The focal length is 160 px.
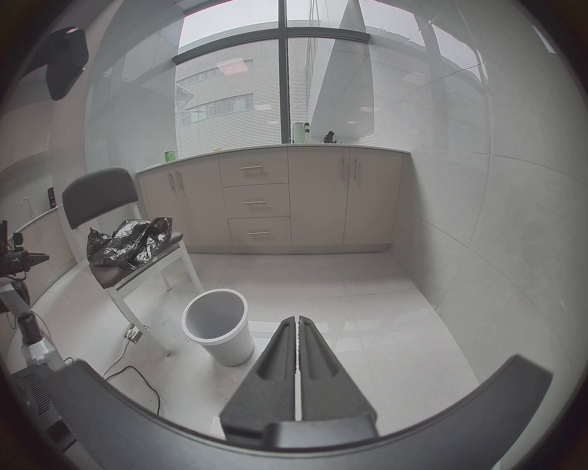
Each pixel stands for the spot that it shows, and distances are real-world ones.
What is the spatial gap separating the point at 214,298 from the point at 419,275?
3.671 ft

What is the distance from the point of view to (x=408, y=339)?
1.761ft

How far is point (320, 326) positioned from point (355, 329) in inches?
6.37

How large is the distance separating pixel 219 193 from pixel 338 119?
119.0cm

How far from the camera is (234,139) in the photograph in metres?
1.30

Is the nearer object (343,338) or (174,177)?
(343,338)

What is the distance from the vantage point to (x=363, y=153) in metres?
0.86

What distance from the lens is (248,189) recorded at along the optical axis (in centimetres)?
98.5

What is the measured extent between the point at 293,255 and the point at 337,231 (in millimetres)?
399

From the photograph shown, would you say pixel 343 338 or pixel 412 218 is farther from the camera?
pixel 412 218

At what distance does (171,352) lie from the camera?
0.49 metres

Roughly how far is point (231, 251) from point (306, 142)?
1055mm

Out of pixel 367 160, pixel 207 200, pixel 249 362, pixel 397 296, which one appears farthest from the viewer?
pixel 207 200

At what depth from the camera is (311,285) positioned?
0.93 m

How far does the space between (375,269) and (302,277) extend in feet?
1.70

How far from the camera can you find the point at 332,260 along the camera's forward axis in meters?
1.16

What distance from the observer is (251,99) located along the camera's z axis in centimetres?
112.8

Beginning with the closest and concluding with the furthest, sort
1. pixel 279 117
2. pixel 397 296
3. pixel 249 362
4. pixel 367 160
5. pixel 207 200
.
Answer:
pixel 249 362
pixel 397 296
pixel 367 160
pixel 207 200
pixel 279 117

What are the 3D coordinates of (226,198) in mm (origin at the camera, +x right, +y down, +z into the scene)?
(-463, -250, 1015)

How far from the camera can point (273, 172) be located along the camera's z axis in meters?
0.94

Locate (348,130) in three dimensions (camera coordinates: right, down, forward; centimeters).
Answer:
(49.3, -94.9, 123.3)

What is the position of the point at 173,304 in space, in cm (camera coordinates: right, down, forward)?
(-72.2, 41.3, 76.0)

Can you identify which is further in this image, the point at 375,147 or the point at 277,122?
the point at 277,122
